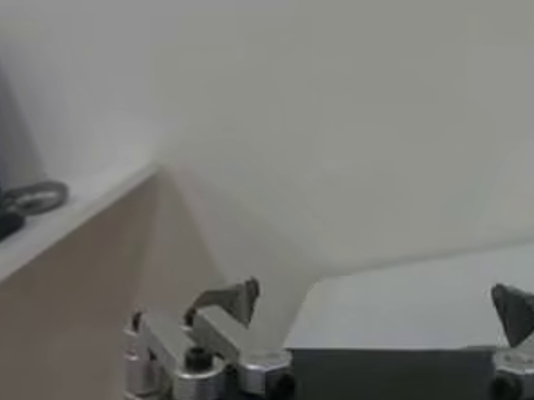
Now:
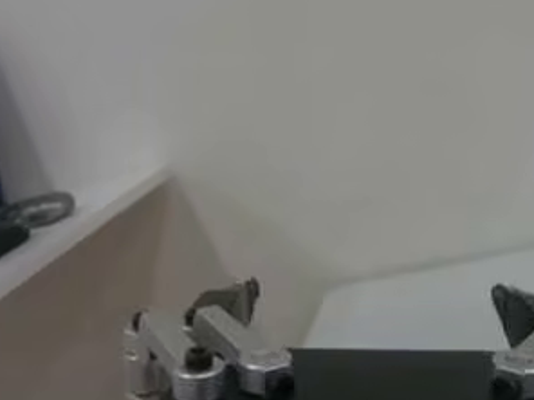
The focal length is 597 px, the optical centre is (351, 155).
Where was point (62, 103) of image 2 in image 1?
[56, 94]
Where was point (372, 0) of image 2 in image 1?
[363, 1]
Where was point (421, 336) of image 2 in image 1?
[402, 327]
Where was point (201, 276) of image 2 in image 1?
[193, 270]
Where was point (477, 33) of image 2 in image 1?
[464, 36]
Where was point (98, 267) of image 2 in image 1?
[89, 255]
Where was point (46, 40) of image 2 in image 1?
[41, 31]
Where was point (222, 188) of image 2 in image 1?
[213, 180]
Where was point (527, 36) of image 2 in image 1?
[513, 40]
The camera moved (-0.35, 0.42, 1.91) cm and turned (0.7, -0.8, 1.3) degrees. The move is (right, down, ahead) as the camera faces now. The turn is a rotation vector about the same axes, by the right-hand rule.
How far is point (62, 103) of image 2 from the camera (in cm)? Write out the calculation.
Same point in image 1: (56, 94)
Lens distortion: small
Without the rotation = (56, 94) rotated by (-0.7, 0.8, -1.3) degrees = (65, 108)
Disparity in y = 108 - 103 = 5 px, too small to triangulate
Depth by eye ~ 76.7 cm
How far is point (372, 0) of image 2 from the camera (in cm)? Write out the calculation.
Same point in image 1: (363, 1)
Lens distortion: small
Without the rotation = (363, 1) rotated by (-0.7, 0.8, -1.3) degrees = (368, 8)
Disparity in y = 8 - 0 = 8 px, too small to triangulate
Depth by eye ~ 66.5 cm
